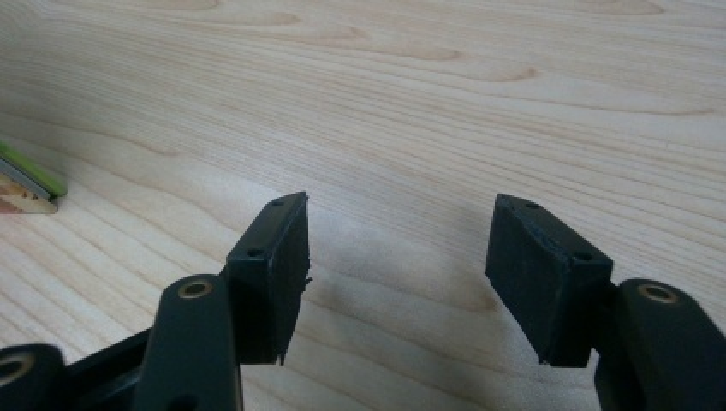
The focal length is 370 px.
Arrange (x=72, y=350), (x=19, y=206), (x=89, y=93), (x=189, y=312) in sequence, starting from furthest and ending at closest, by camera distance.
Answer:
(x=89, y=93)
(x=19, y=206)
(x=72, y=350)
(x=189, y=312)

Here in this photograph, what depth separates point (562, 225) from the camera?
7.8cm

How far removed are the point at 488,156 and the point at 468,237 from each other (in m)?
0.034

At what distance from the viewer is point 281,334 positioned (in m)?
0.076

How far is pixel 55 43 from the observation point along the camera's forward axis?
192 millimetres

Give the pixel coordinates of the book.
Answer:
[28,182]

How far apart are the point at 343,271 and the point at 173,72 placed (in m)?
0.130

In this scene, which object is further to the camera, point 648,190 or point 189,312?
point 648,190

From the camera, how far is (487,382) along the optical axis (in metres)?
0.100

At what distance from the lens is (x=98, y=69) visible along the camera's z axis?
0.180 m

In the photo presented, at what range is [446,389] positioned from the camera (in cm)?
9.9

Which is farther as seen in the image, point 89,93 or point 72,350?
point 89,93

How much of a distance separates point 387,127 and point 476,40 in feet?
0.218

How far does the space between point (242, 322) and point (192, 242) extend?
0.066 metres

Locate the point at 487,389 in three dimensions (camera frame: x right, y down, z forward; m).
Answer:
(0.033, 0.049, 0.099)

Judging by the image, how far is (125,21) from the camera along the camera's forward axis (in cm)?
19.9

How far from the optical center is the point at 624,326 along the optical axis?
60 mm

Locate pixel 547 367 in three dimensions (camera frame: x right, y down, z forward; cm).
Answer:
(5.0, 4.4, 10.0)
